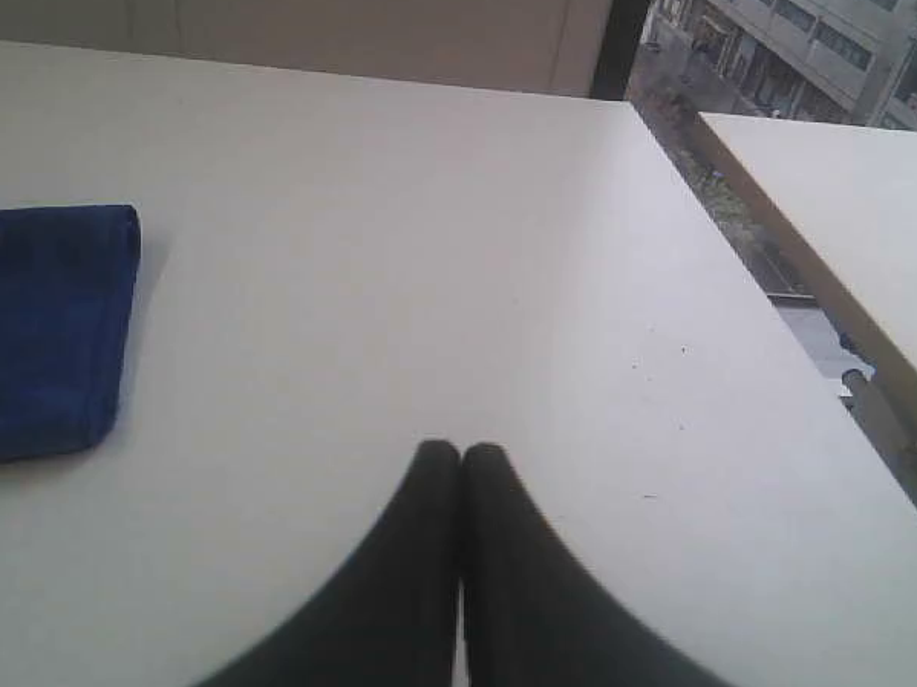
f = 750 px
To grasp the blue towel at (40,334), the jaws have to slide left.
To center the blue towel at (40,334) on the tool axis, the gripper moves 0.18 metres to the left and 0.06 metres down.
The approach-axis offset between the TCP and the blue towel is 0.21 metres.
